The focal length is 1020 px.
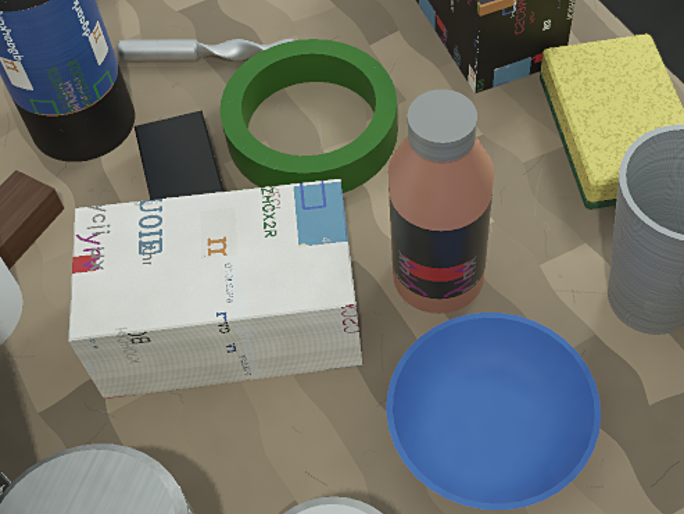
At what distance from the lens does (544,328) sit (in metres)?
0.50

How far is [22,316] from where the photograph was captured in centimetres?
54.7

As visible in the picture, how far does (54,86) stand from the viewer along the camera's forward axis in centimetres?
54.9

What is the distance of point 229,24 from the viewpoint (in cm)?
65.4

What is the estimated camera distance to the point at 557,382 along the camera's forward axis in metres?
0.49

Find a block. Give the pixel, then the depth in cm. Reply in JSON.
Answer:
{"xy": [18, 214], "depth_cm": 55.9}

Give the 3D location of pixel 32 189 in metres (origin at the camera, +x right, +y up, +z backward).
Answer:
(-0.165, 0.036, -0.568)

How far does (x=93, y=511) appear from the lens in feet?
1.22

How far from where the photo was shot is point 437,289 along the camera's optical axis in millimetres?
510

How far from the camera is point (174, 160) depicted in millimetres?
567

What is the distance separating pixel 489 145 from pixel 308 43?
122 mm

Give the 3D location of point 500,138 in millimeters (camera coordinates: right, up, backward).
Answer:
(92, 69, -591)
